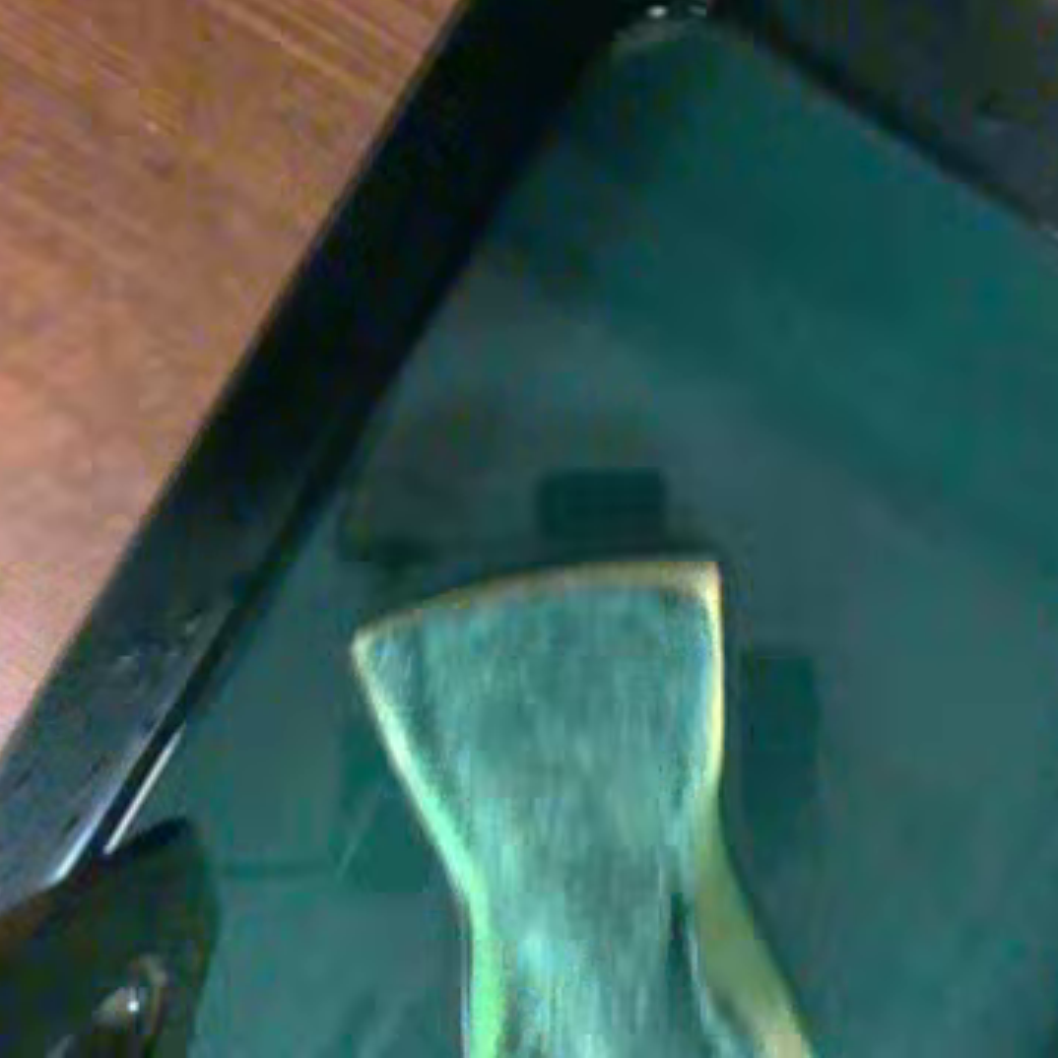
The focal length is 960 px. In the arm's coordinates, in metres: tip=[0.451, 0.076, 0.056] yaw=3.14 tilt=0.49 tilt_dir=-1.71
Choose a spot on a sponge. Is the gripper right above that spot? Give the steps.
Sponge: at (557, 766)
Going straight down, the gripper lands at: (634, 782)
Error right in the image ~ -0.011 m
Error up in the image ~ 0.002 m
Image right, in the arm's axes = (cos(yaw), sin(yaw)) = (cos(3.14), sin(3.14)) = (-1.000, 0.002)
Image up, in the arm's axes = (-sin(yaw), cos(yaw)) = (-0.002, -1.000)
Move = error right * image right + error up * image up = -0.011 * (-1.000, 0.002) + 0.002 * (-0.002, -1.000) = (0.011, -0.002) m
Target = tip + move = (0.451, 0.076) + (0.011, -0.002) = (0.462, 0.074) m
Distance to move = sqrt(0.011**2 + (-0.002)**2) = 0.011 m
Lined up (within 0.02 m)? 0.011 < 0.02, so yes
